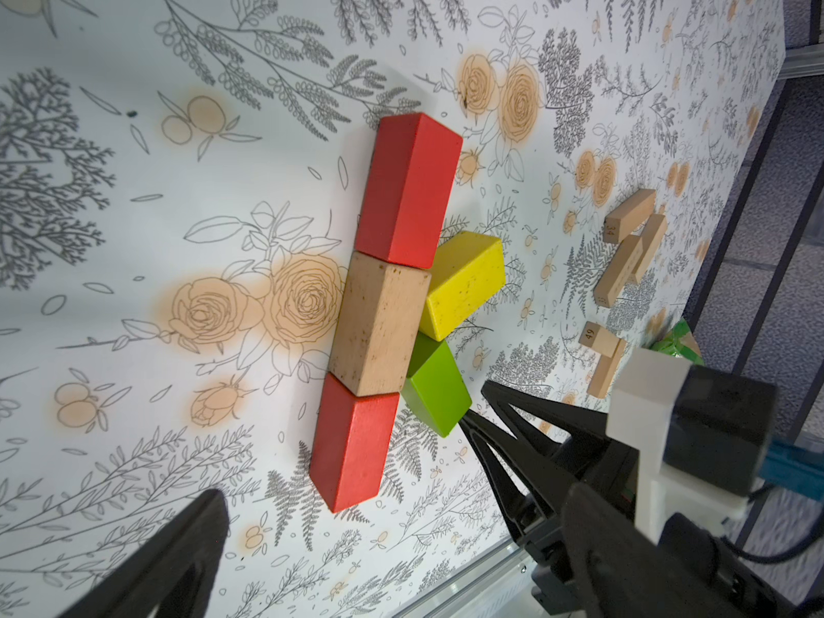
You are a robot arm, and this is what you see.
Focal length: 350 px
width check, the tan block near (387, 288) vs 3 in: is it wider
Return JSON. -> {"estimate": false}
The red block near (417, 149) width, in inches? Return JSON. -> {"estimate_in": 1.5}
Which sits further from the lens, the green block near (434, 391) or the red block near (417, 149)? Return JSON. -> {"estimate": "green block"}
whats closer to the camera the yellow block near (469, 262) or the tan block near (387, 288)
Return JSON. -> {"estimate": "tan block"}
